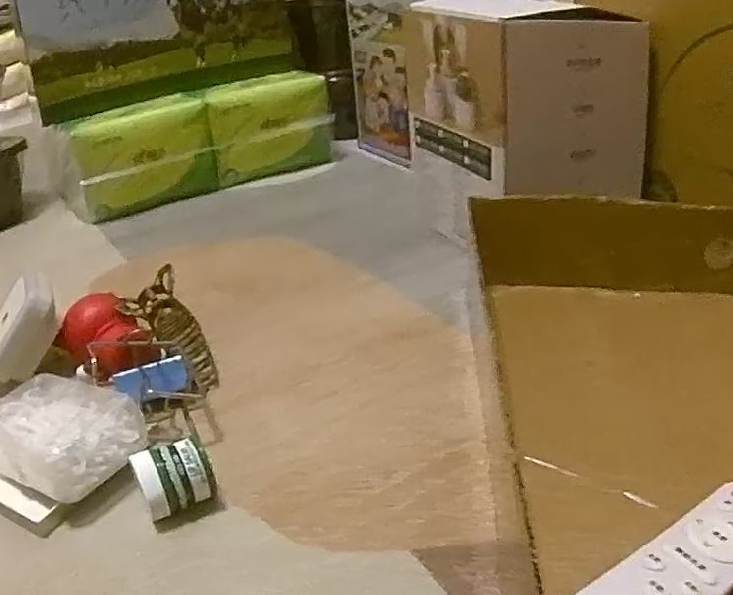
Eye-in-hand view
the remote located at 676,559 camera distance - 25.6 centimetres
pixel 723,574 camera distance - 25.0 centimetres
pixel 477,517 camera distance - 30.6 centimetres
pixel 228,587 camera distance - 27.4 centimetres
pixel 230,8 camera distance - 70.9 centimetres
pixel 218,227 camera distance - 62.4 centimetres
